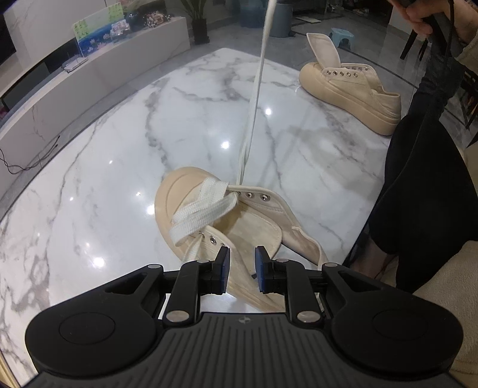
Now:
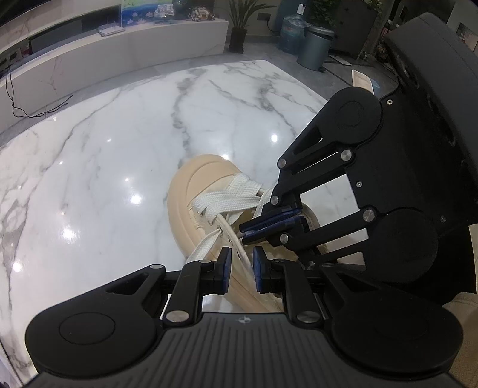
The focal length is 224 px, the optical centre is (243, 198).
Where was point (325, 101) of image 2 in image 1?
[291, 70]
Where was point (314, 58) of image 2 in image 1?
[279, 26]
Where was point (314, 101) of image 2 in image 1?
[280, 74]
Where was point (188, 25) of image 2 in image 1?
[146, 34]
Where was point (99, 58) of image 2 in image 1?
[72, 94]
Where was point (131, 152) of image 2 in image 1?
[119, 183]
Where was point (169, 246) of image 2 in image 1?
[170, 259]
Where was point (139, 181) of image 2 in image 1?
[131, 207]
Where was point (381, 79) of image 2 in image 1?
[353, 26]
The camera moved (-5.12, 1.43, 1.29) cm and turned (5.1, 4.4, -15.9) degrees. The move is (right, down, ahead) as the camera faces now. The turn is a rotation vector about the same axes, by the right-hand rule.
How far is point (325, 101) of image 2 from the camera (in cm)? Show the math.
In image 1: (291, 70)
Lens distortion: too large to triangulate
Depth ≈ 53.0 cm
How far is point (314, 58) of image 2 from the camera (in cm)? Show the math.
In image 1: (279, 26)
Lens distortion: too large to triangulate
Depth ≈ 162.7 cm
